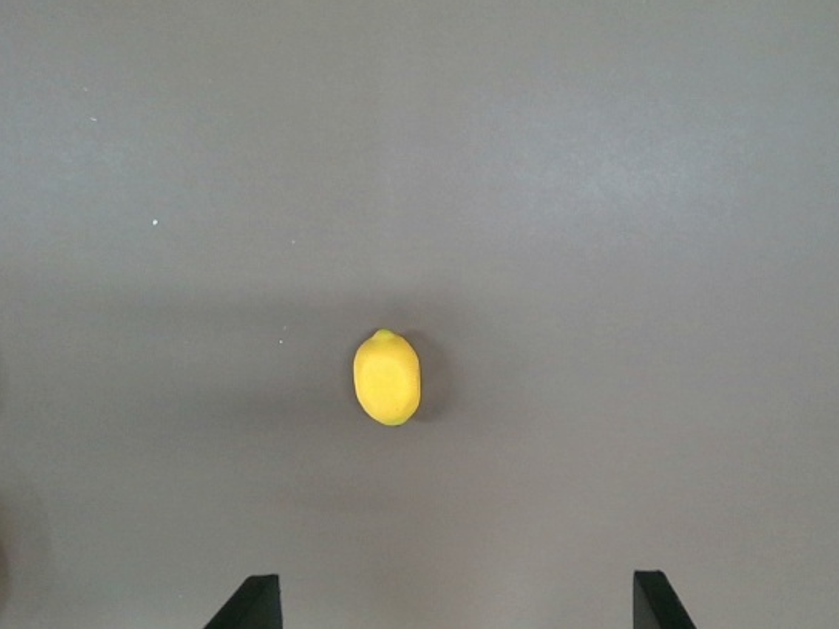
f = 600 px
The lemon at (385, 367) is roughly 6.0cm across.
The estimate for the length of the lemon at (385, 367) is 8.8cm.
